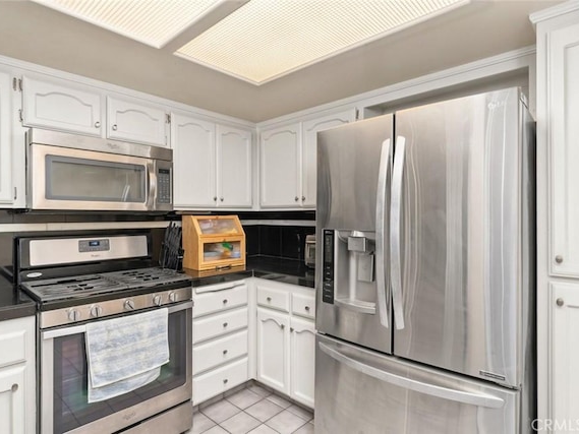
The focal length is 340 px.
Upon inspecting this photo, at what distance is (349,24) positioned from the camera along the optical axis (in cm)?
143

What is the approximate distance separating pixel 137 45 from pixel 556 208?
6.40 feet

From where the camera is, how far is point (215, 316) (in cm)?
226

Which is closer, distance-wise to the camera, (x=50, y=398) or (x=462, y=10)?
(x=462, y=10)

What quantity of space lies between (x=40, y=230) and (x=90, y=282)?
483mm

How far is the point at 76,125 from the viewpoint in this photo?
1984 millimetres

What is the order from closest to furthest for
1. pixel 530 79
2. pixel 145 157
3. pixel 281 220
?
pixel 530 79 → pixel 145 157 → pixel 281 220

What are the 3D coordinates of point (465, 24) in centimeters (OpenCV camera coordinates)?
(75, -82, 142)

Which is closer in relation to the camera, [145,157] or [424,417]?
[424,417]

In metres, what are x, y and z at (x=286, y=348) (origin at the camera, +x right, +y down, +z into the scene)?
(-0.02, 0.89, 2.27)

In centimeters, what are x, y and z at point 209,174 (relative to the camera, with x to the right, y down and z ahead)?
(-62, -33, 263)

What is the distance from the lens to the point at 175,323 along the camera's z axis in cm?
201

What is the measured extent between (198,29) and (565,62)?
58.4 inches

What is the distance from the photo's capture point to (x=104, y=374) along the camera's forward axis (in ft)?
5.48

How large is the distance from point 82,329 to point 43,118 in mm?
1160

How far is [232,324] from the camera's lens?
2361 mm

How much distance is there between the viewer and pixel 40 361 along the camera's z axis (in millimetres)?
1548

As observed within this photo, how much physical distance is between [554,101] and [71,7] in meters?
1.93

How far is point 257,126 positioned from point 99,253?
63.2 inches

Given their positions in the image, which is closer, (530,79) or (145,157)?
(530,79)

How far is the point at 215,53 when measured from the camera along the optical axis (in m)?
1.70

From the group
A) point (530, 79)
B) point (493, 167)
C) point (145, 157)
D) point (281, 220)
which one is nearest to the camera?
point (493, 167)

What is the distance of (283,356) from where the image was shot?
2296 mm
